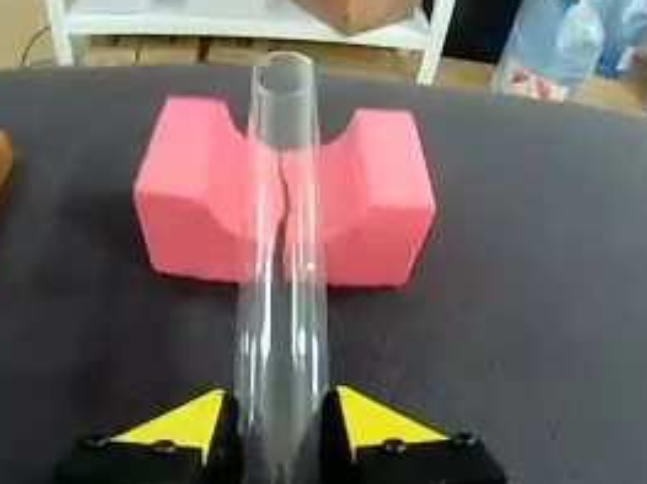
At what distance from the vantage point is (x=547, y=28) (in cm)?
124.3

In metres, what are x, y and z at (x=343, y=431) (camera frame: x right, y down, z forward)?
(0.004, 0.036, 0.093)

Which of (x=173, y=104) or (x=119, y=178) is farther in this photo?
(x=119, y=178)

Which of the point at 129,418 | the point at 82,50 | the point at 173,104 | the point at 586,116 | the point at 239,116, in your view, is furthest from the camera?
the point at 82,50

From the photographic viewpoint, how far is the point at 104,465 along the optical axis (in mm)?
73

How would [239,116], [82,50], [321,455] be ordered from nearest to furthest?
[321,455], [239,116], [82,50]

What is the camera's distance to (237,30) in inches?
53.92

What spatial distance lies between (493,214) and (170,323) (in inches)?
4.95

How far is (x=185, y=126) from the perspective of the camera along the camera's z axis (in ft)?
0.49

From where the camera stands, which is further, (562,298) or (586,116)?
(586,116)

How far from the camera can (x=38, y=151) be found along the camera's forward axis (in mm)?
186

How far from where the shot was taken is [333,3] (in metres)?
1.31

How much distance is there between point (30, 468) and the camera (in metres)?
0.12

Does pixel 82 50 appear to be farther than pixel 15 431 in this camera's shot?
Yes

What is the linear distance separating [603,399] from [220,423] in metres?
0.13

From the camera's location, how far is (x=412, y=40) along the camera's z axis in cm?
144.4

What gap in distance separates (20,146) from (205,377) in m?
0.13

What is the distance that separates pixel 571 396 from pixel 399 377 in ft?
0.20

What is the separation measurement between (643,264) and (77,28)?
1565 millimetres

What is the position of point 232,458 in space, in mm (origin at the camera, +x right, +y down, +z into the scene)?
(-17, 43, 95)

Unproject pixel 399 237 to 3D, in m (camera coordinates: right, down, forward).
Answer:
(0.022, -0.001, 0.149)

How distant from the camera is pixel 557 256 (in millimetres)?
187

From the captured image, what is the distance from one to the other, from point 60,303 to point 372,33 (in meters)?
1.42
